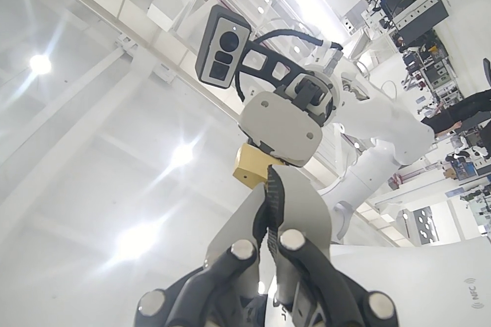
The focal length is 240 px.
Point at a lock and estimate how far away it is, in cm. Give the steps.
Location: (248, 167)
Edges: (246, 185), (263, 152)
Apparent size = √((263 − 246)² + (185 − 152)²) = 37 px
True size ≈ 2.4 cm
Distance from the camera = focal length × true size / apparent size = 240 × 2.4 / 37 = 15.6 cm
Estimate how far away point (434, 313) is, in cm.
30.6
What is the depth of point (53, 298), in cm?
308.1
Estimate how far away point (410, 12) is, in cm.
324.1
